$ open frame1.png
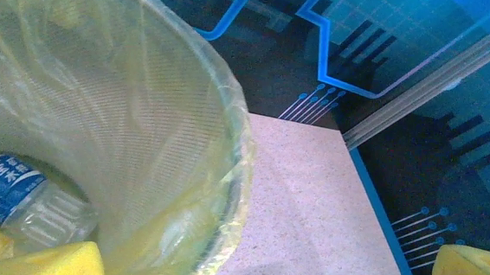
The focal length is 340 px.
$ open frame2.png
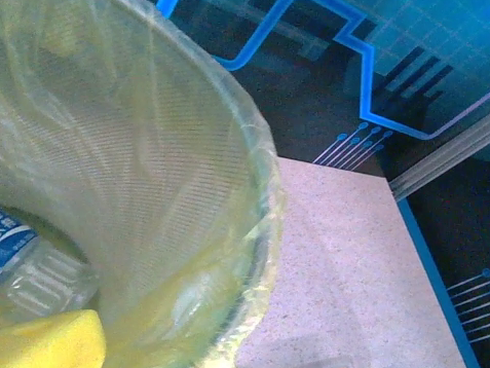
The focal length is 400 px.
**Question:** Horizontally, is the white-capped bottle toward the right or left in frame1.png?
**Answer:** left

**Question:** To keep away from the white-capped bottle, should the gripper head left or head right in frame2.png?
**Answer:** right

